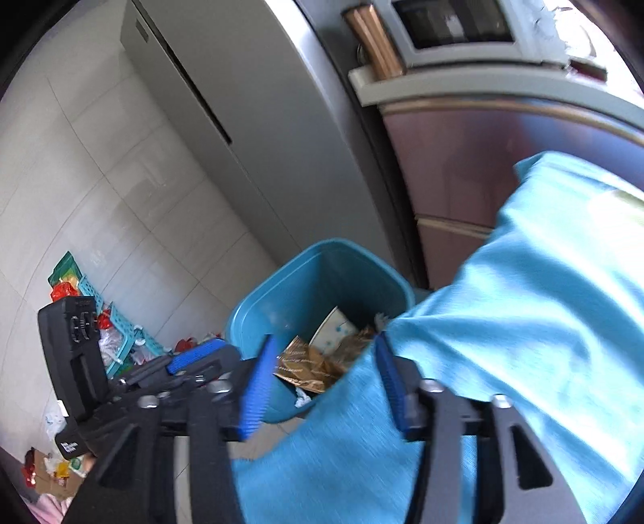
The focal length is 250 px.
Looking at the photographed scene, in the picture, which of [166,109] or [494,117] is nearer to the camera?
[494,117]

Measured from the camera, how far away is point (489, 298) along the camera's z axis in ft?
0.40

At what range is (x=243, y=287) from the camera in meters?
1.41

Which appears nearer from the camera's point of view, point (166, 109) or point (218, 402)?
point (218, 402)

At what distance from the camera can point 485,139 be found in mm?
340

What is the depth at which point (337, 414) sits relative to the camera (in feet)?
0.41

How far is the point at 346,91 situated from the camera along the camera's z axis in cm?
43.6

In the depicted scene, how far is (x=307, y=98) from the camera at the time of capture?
422mm

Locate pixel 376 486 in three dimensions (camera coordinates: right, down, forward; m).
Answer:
(0.026, 0.101, 0.087)

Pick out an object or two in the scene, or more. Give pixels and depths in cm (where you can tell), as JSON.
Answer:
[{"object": "teal tablecloth", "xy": [523, 323], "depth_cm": 10.2}, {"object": "wrapper", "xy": [309, 362]}]

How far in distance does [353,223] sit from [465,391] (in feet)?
2.09

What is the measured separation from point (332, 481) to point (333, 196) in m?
0.65

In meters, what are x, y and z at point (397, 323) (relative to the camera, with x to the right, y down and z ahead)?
(0.045, 0.027, 0.143)

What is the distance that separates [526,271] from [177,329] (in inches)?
56.18

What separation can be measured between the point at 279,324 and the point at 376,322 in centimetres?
14.5

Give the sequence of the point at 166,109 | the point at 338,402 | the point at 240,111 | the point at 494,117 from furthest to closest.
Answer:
1. the point at 166,109
2. the point at 240,111
3. the point at 494,117
4. the point at 338,402

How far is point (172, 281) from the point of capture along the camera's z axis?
1.09 meters

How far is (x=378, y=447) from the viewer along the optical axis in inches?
4.02
